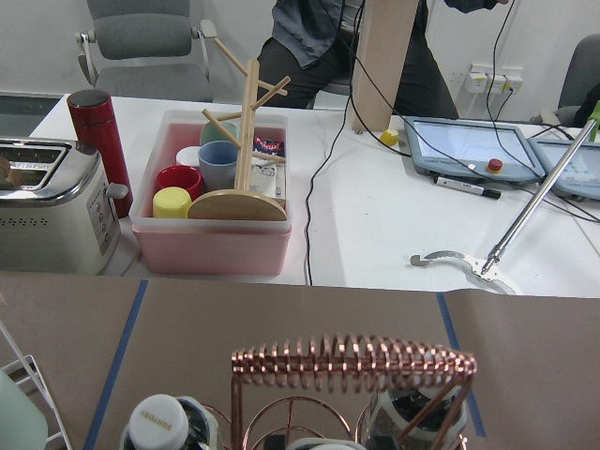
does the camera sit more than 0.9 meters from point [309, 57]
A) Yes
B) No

A

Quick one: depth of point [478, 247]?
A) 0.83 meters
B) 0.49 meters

A

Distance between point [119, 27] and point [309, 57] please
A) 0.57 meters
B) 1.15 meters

B

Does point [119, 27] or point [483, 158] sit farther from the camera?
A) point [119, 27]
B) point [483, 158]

A

